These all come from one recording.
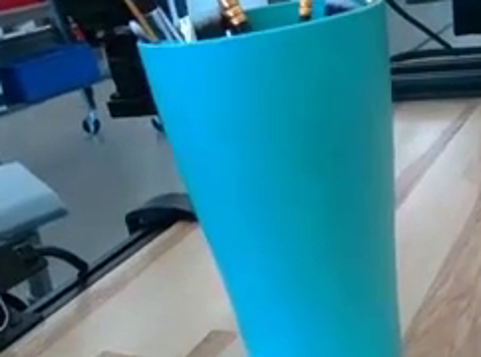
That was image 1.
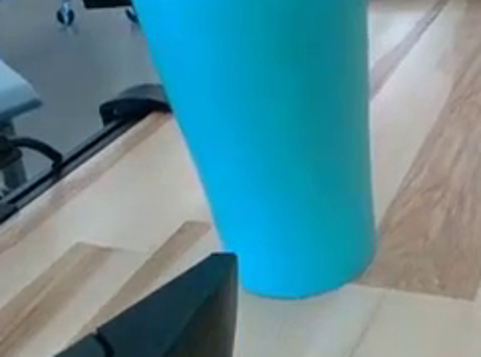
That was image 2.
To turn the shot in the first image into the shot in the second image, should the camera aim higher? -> No.
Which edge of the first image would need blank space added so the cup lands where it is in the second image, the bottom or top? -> Bottom.
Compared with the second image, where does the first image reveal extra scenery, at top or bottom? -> Top.
